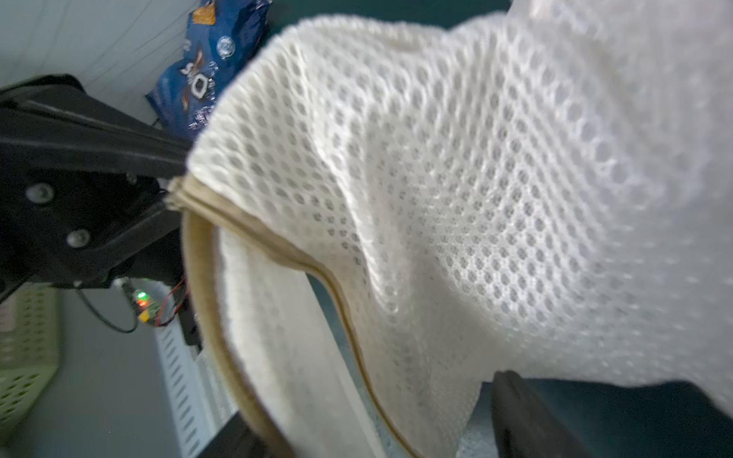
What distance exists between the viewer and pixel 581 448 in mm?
64

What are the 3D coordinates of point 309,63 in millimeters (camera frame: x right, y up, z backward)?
(-12, 35, -69)

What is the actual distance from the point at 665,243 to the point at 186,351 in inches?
16.12

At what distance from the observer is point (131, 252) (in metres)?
0.147

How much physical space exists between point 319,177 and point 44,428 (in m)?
0.641

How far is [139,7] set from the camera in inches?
18.22

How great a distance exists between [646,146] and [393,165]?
5.3 cm

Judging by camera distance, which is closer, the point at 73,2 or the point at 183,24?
the point at 73,2

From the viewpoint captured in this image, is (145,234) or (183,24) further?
(183,24)

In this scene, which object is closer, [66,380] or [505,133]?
[505,133]

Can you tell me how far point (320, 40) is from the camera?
2.68 inches

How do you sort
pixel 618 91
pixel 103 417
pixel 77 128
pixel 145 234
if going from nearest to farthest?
1. pixel 618 91
2. pixel 77 128
3. pixel 145 234
4. pixel 103 417

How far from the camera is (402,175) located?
77mm

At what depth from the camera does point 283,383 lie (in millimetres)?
71

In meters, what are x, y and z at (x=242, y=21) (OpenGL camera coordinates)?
(-0.172, 0.270, -0.429)

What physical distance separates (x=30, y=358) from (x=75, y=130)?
53.5 cm

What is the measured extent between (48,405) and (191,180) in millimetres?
635

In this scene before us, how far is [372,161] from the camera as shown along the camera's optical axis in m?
0.073

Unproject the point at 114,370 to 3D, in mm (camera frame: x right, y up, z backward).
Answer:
(-317, -165, -423)

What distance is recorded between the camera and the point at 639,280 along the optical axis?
0.073m

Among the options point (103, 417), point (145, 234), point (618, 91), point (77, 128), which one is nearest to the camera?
point (618, 91)

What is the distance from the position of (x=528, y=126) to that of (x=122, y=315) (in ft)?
1.800

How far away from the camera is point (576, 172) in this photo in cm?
6.5
